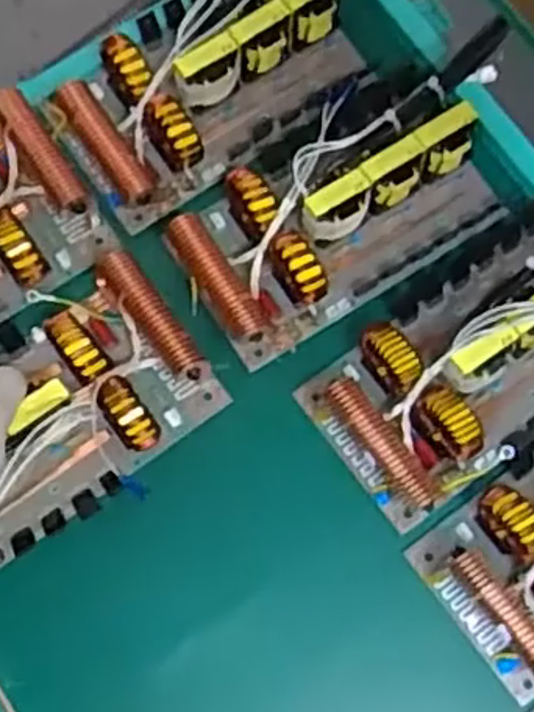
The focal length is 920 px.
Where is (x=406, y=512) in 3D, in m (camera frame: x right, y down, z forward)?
(0.095, 0.106, 0.615)

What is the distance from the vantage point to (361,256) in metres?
0.676

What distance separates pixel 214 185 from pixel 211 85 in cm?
7.0

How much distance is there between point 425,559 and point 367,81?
1.173 ft

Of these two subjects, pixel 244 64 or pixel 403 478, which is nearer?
pixel 403 478

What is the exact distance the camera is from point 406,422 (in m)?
0.619

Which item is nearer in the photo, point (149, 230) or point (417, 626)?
point (417, 626)

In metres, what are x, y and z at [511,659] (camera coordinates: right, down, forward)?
(0.159, 0.198, 0.586)

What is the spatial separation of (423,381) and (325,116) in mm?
212

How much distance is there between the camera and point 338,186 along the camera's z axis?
2.078 feet

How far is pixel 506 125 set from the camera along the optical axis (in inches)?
27.23

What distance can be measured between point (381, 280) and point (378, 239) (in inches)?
1.47

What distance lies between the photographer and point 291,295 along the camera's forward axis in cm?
65.7

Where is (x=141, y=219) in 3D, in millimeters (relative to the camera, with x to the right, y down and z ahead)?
(-93, -100, 686)

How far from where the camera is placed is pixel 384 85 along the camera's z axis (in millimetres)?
703

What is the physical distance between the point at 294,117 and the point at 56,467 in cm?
30.9

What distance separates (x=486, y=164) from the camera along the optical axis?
0.694m

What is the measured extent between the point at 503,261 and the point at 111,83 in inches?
12.58

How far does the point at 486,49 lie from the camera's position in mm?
666

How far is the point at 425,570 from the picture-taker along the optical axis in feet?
2.001
